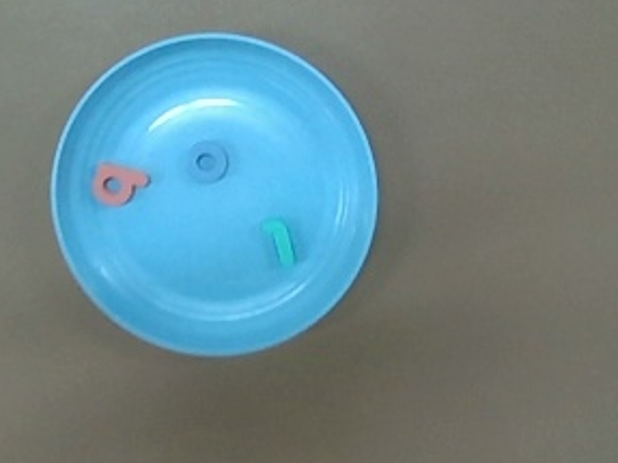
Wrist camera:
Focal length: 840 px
Question: the blue plate, width
Round it.
Answer: 20 centimeters

Question: Can you tell how far the blue plate is from the camera? Round it.
Answer: 52 centimeters

